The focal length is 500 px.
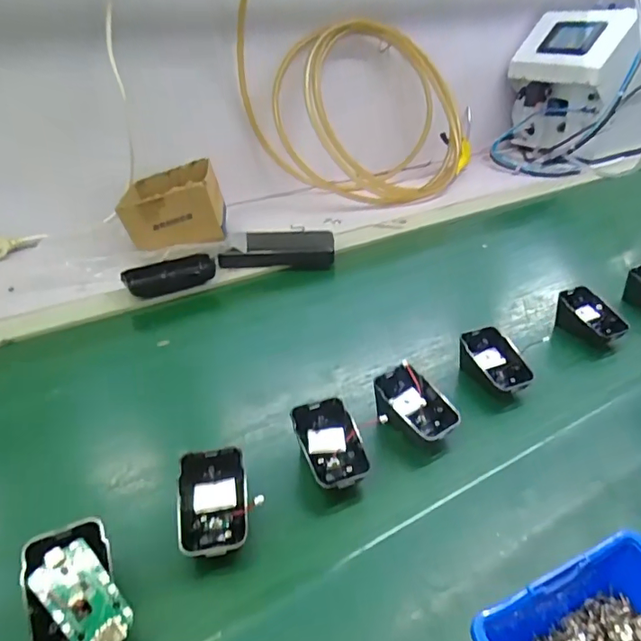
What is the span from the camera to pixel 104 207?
86.2 centimetres

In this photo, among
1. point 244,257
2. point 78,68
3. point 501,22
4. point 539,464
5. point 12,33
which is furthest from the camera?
point 501,22

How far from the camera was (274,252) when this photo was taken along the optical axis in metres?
0.677

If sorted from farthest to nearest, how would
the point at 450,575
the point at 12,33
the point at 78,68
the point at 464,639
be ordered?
the point at 78,68 > the point at 12,33 > the point at 450,575 > the point at 464,639

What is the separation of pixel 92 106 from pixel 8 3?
0.750ft

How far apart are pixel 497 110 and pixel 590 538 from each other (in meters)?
1.093

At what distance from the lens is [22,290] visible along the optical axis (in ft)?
2.105

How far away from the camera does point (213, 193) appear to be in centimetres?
68.3

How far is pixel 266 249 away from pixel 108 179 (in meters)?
0.328

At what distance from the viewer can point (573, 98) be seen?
1039 millimetres

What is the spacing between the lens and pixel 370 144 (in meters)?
1.105

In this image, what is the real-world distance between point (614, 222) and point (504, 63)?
554 mm

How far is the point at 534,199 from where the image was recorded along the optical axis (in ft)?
2.999

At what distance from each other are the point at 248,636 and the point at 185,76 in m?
0.894

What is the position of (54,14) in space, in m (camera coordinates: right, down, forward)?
(-0.408, -0.468, 0.772)

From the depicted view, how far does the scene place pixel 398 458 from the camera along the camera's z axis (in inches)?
15.69

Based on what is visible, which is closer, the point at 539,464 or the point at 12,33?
the point at 539,464

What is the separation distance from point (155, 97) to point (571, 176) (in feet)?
2.691

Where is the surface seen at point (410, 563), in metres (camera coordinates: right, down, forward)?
(0.058, 0.156, 0.325)

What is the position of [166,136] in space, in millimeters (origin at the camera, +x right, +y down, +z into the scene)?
(-324, -386, 1057)

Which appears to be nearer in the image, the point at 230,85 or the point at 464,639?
the point at 464,639

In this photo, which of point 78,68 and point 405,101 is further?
point 405,101

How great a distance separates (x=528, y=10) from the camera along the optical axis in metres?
1.081
